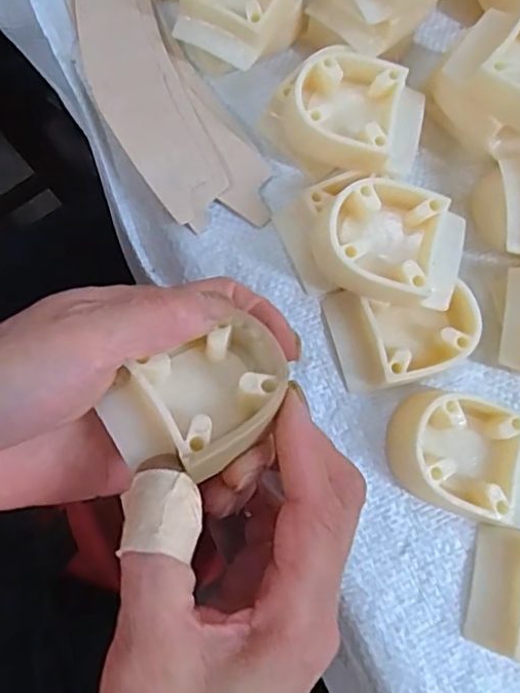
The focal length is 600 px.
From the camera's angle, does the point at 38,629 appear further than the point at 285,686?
Yes

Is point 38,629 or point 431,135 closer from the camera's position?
point 431,135

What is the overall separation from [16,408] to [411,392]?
174mm

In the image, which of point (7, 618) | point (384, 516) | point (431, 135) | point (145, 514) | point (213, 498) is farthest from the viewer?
point (7, 618)

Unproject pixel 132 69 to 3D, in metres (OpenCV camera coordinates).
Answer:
(-0.064, -0.138, 0.280)

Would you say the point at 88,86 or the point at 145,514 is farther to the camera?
the point at 88,86

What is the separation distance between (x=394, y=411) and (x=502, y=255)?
9.4cm

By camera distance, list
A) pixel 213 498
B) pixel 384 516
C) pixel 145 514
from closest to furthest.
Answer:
pixel 145 514, pixel 213 498, pixel 384 516

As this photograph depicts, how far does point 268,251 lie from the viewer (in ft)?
0.926

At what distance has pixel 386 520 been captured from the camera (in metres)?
0.272

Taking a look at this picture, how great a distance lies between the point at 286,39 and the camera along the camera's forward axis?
0.956 feet

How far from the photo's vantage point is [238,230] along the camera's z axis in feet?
0.930

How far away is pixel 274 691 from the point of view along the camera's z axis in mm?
183

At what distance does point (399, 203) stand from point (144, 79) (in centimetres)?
13.9

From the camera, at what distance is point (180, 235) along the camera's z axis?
11.07 inches

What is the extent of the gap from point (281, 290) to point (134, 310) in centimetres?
10.5

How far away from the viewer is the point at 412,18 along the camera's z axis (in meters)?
0.276

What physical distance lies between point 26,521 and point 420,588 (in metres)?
0.277

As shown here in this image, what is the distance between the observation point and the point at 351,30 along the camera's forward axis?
27.6cm

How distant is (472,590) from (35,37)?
1.169ft

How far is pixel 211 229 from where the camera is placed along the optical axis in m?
0.282

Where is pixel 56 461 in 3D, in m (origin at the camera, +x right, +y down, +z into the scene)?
(-0.070, 0.039, 0.210)

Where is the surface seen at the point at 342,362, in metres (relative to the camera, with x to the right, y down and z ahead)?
(0.037, 0.006, 0.278)
